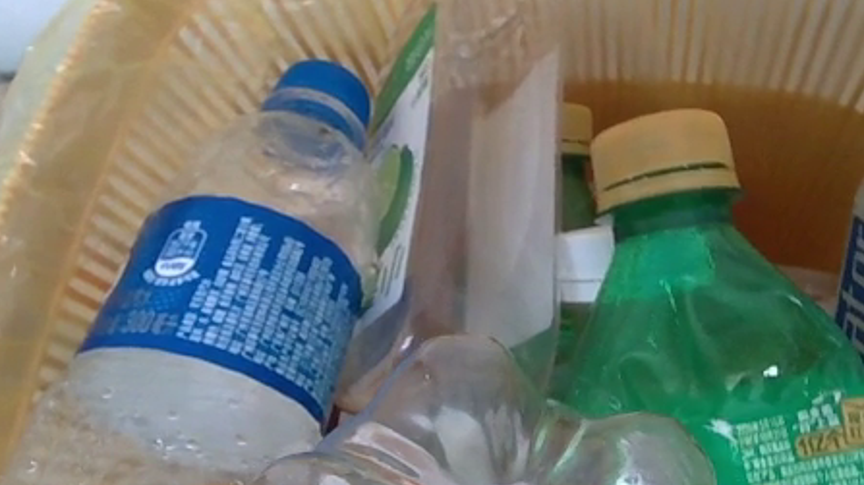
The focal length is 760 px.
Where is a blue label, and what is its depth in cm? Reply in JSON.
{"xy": [229, 283], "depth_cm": 15.8}
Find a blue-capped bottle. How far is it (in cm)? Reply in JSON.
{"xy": [200, 379], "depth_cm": 14.3}
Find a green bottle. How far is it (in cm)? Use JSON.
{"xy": [702, 339], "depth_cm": 15.0}
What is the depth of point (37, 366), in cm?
16.5
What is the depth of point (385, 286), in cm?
18.5
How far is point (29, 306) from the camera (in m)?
0.16
